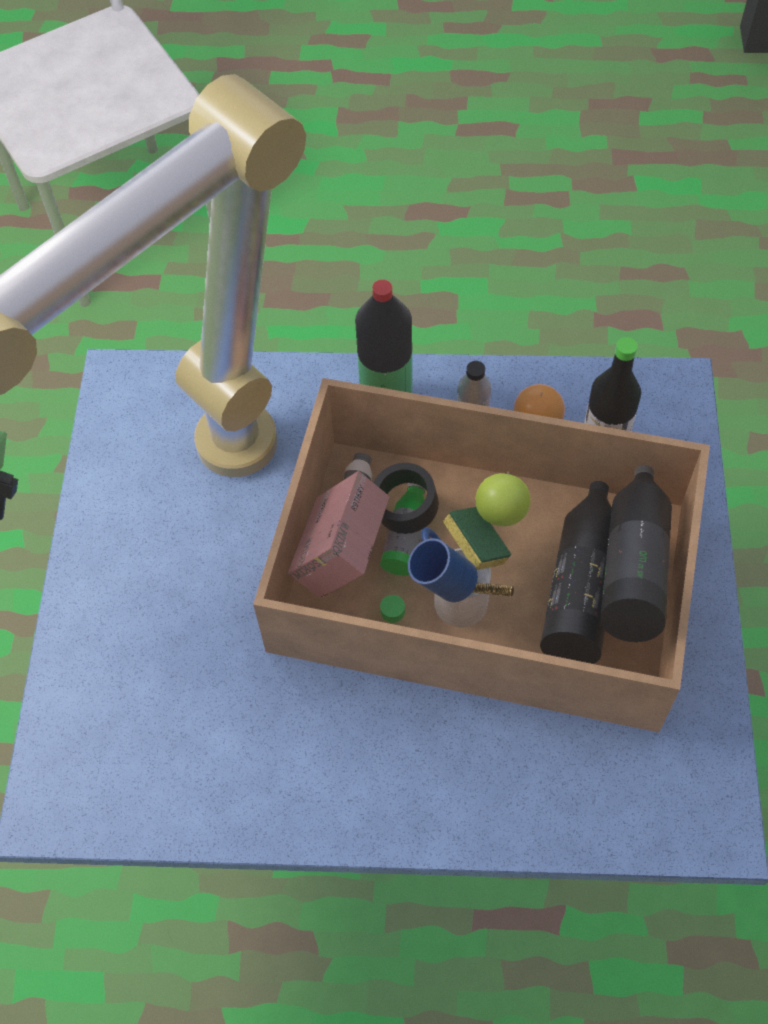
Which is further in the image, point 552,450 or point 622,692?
point 552,450

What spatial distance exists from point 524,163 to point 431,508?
5.734 ft

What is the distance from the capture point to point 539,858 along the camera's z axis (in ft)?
5.862

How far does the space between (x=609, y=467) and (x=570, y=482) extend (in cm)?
8.5

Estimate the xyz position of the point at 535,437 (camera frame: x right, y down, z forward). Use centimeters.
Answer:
(23.5, -11.6, 198.2)

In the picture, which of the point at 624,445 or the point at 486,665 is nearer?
the point at 486,665

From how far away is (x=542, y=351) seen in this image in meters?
3.099

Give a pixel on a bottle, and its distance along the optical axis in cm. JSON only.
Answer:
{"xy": [637, 560], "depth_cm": 177.0}

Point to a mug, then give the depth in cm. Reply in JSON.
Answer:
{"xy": [434, 563], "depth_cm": 185.9}

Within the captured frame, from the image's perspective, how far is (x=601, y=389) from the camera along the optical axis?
1925 millimetres

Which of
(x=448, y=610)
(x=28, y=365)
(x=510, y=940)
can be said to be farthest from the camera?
(x=510, y=940)

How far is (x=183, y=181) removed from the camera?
1578mm

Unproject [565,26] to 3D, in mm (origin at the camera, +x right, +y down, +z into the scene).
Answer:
(521, -1394, 3664)

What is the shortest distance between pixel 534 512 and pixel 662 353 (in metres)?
1.182

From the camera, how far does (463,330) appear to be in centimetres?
313.6

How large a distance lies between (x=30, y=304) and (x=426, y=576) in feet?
2.212

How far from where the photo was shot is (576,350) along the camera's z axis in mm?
3098

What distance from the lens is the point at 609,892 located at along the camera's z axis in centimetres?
246.2

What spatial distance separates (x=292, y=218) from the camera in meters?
3.329
